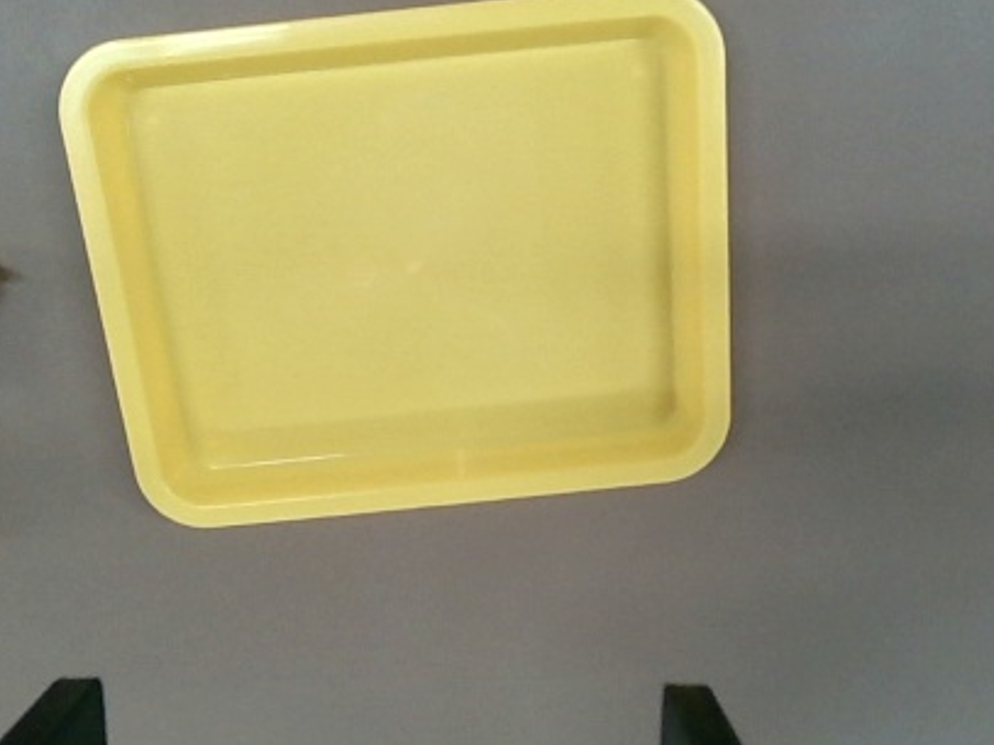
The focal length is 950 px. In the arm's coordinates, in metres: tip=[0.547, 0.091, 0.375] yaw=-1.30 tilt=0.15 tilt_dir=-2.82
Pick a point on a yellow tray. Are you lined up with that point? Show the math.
Yellow tray: at (411, 250)
Spot straight below the gripper: (425, 293)
Offset right in the image ≈ -0.007 m
Offset up in the image ≈ 0.024 m
Image right, in the arm's axes = (cos(yaw), sin(yaw)) = (cos(-1.30), sin(-1.30)) = (0.267, -0.964)
Image up, in the arm's axes = (-sin(yaw), cos(yaw)) = (0.964, 0.267)
Move = offset right · image right + offset up · image up = -0.007 · (0.267, -0.964) + 0.024 · (0.964, 0.267) = (0.021, 0.013) m
New position = tip + move = (0.547, 0.091) + (0.021, 0.013) = (0.568, 0.104) m
Length of the move = √(0.021² + 0.013²) = 0.025 m
Lined up (within 0.02 m)? 0.025 ≥ 0.02, so no
